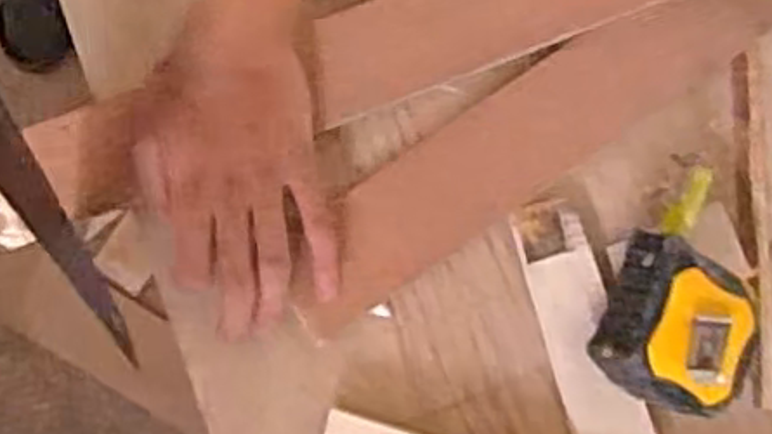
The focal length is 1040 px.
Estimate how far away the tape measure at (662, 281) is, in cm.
57.1
